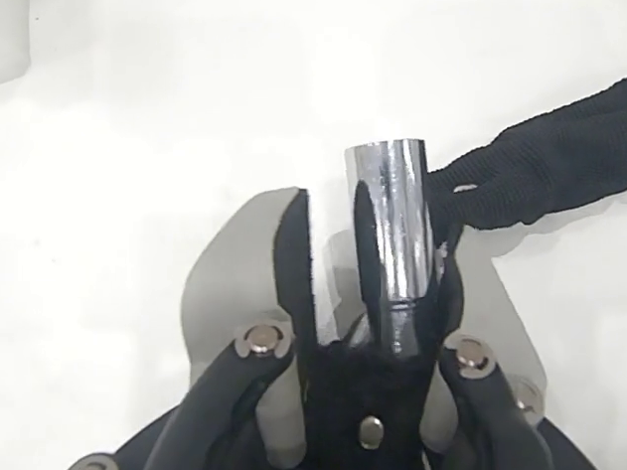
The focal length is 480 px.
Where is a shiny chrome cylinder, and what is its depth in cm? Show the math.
Location: (388, 173)
Endpoints: (384, 141), (407, 358)
Apparent size = sqrt((407 - 384)^2 + (358 - 141)^2) = 218 px
True size ≈ 4.8 cm
Distance = focal length * true size / apparent size = 480 * 4.8 / 218 = 10.6 cm
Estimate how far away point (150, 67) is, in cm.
15.7
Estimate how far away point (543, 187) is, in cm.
12.7
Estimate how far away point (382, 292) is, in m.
0.106
